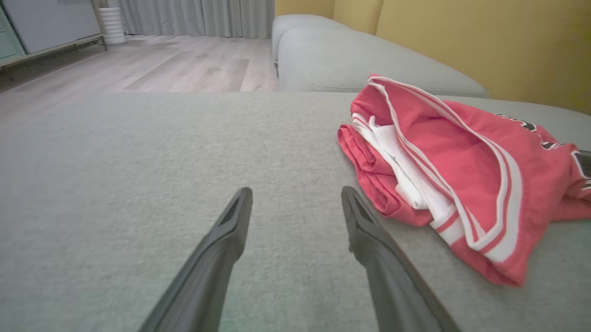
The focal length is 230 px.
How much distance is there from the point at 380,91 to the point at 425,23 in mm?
1074

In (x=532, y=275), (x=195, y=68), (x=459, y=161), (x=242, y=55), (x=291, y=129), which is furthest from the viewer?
(x=242, y=55)

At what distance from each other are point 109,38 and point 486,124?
334.0 centimetres

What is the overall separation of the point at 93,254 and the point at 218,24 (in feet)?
12.025

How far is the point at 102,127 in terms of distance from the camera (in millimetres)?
256

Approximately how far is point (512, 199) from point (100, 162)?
33.3 cm

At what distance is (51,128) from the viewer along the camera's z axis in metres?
0.259

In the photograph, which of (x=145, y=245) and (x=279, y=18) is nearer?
(x=145, y=245)

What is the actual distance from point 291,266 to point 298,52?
0.856 metres

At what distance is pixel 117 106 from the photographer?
31.1cm

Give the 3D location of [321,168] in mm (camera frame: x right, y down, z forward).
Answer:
(23, -7, 203)

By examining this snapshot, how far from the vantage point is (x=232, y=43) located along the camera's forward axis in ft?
8.879

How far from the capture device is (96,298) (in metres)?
0.118

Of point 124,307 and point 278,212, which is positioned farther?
point 278,212

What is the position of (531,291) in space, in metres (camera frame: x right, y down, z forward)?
(0.148, 0.072, 0.131)

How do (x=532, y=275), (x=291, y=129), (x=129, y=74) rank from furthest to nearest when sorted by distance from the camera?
(x=129, y=74), (x=291, y=129), (x=532, y=275)

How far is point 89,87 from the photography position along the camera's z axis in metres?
1.367

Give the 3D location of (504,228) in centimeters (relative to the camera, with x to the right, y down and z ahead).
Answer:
(13.0, 3.3, 13.5)

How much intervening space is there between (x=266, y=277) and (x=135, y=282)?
0.075 metres

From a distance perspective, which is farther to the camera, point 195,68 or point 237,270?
point 195,68

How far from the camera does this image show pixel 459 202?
0.151m

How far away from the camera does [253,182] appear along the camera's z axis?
7.35 inches

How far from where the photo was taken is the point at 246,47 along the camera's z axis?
8.296 ft
